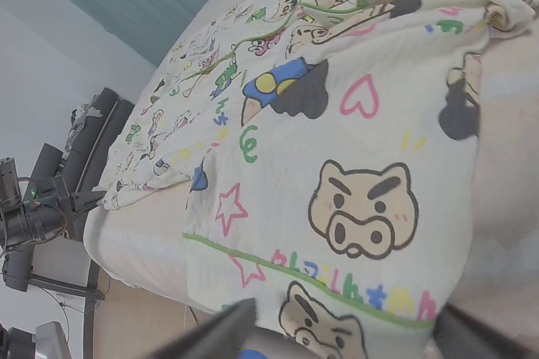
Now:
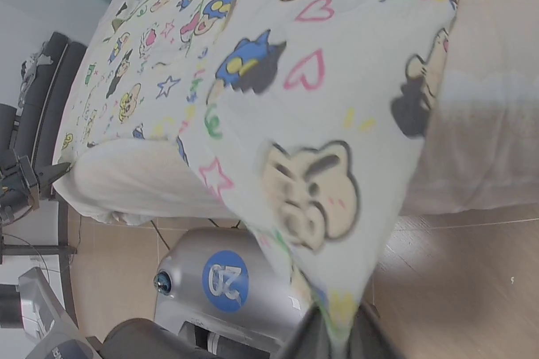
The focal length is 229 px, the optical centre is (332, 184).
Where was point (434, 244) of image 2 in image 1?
hidden
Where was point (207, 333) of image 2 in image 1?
out of view
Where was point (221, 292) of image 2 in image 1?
out of view
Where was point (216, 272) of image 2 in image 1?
out of view
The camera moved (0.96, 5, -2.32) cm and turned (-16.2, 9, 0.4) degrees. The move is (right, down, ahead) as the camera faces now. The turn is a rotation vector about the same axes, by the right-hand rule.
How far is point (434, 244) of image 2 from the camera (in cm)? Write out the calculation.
Match in image 1: hidden, so can't triangulate
Depth ≈ 45.3 cm
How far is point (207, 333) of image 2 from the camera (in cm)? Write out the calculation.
Match in image 1: out of view, so can't triangulate
Depth ≈ 34.1 cm
